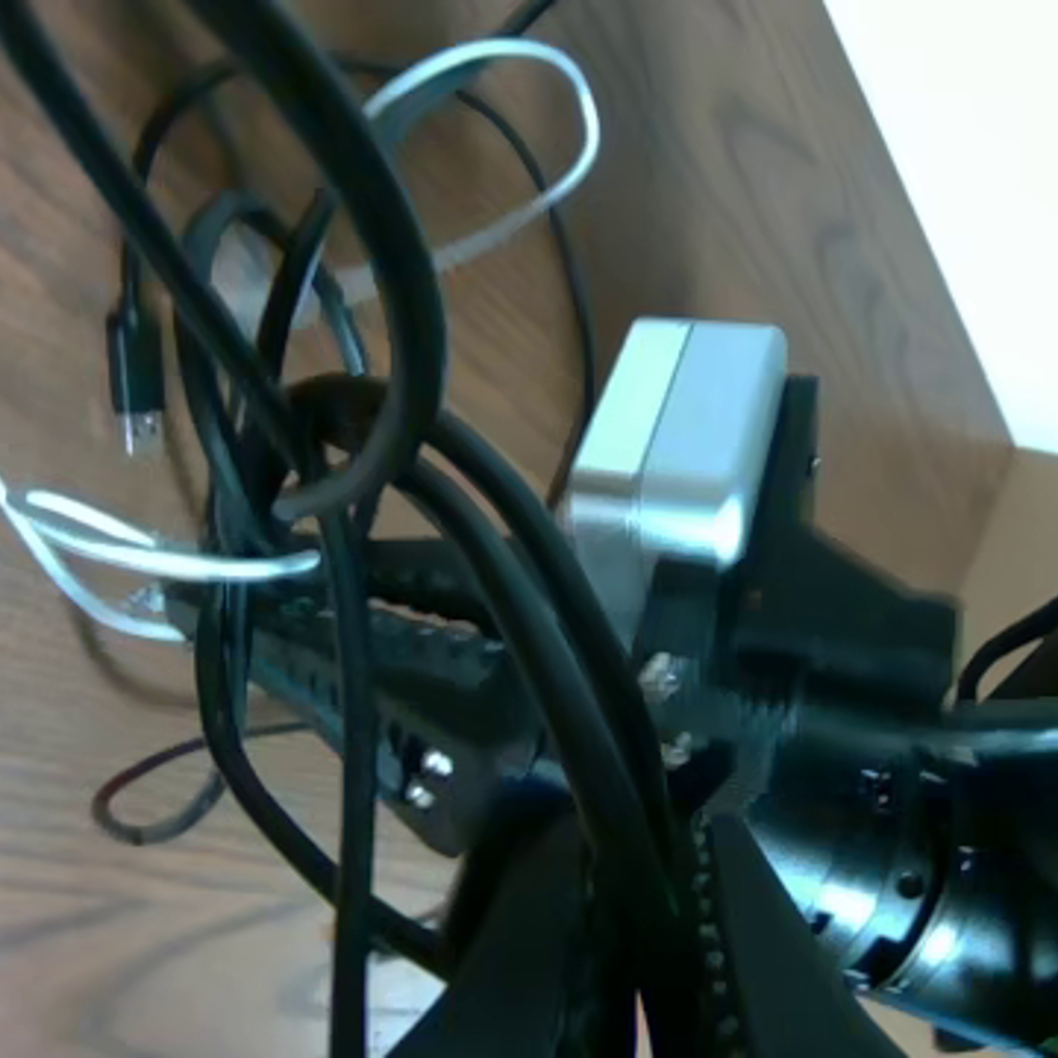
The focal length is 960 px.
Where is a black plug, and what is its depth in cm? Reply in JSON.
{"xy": [136, 377], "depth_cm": 29.3}
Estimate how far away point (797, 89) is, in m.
0.542
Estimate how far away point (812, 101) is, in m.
0.556
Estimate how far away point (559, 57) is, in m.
0.394
